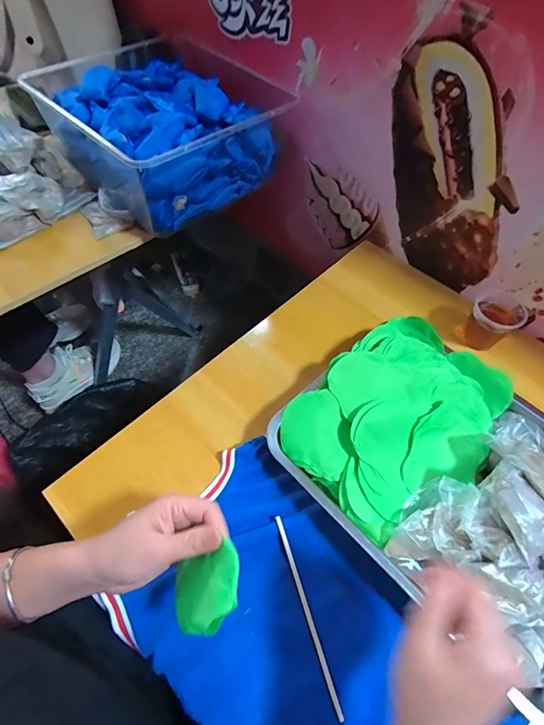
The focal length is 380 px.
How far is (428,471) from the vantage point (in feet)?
1.359

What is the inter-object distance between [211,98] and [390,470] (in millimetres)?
627

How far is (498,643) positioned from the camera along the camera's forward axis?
224 millimetres

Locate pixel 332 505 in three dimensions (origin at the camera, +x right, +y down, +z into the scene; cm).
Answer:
(6.0, 14.3, 38.0)

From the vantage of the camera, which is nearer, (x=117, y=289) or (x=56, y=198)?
(x=56, y=198)

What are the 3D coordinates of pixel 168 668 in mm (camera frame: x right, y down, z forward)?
(-94, 278, 345)

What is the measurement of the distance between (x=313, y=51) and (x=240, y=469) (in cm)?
62.0

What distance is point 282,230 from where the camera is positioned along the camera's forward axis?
3.972ft

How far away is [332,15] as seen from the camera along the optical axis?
53.7 cm

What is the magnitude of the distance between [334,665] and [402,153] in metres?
0.634

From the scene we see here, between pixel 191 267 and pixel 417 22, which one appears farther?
pixel 191 267

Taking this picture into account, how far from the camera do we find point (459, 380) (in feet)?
1.538

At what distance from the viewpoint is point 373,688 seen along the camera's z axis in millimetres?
328

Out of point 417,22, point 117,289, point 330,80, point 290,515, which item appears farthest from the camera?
point 117,289

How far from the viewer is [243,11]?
635 mm

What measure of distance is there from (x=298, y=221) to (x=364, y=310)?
2.181 ft

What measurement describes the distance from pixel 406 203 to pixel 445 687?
23.14 inches

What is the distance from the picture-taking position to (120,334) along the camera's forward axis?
119.0 cm

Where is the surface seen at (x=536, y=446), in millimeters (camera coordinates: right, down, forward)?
(301, 96, 434)

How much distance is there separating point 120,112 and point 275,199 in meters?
0.678

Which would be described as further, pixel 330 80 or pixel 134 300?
pixel 134 300

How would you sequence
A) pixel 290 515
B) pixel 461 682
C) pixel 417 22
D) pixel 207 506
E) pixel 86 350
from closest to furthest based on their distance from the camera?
1. pixel 461 682
2. pixel 207 506
3. pixel 290 515
4. pixel 417 22
5. pixel 86 350

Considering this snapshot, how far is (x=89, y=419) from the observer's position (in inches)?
31.40
